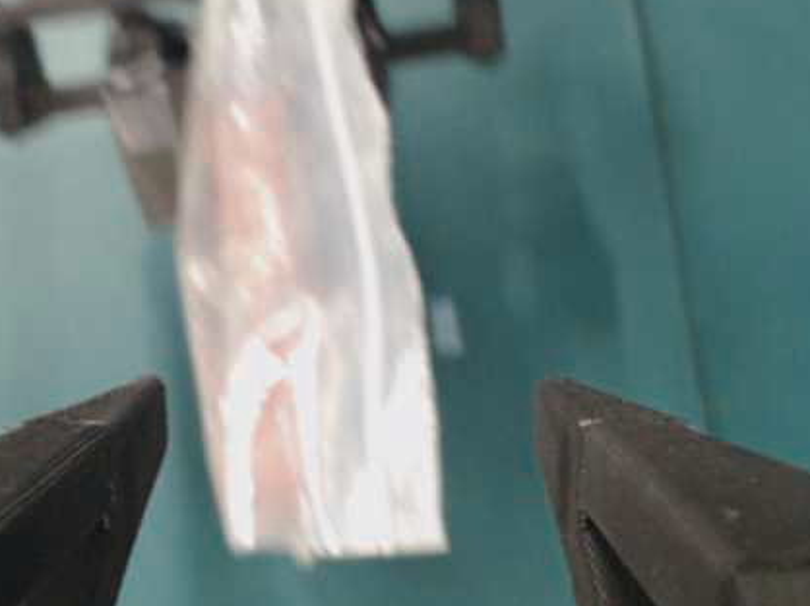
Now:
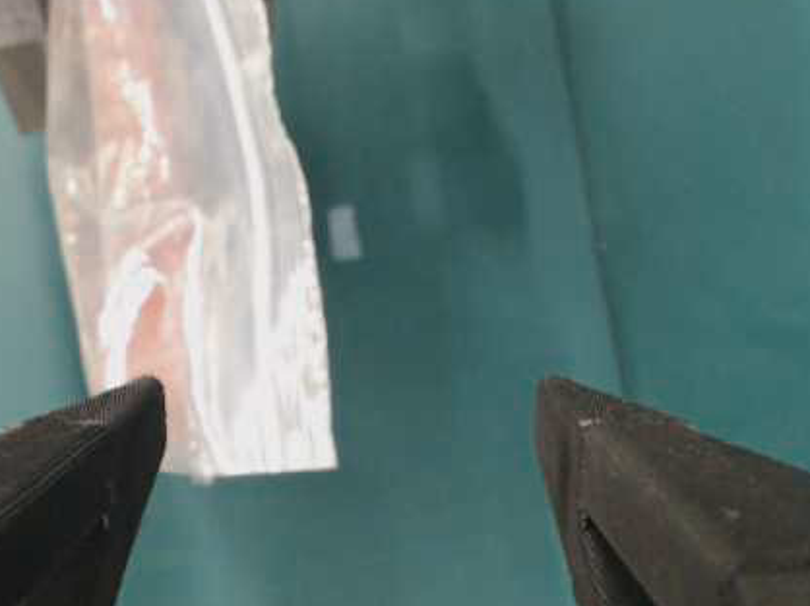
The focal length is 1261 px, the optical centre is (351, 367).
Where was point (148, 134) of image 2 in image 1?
[271, 232]
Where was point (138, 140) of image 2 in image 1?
[262, 238]
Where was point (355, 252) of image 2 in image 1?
[455, 343]
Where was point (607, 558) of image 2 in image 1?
on the gripper
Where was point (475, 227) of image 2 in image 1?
[575, 324]
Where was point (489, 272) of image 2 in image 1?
[588, 367]
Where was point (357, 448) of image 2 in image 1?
[462, 541]
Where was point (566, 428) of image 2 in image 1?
on the gripper
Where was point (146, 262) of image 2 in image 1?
[266, 350]
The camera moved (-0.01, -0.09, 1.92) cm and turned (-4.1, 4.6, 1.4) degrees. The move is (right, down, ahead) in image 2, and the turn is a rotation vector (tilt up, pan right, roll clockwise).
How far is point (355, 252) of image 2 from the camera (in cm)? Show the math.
Same point in image 1: (455, 343)
Lens distortion: small
With the camera's turn undone = (455, 343) rotated by (4.1, -4.6, -1.4) degrees = (352, 251)
Shift in x = 352 - 355 = -3 px, too small to triangulate
Estimated depth: about 42.6 cm
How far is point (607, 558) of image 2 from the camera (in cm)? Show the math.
Same point in image 1: it moves with the camera, so can't triangulate
Estimated depth: about 12.8 cm
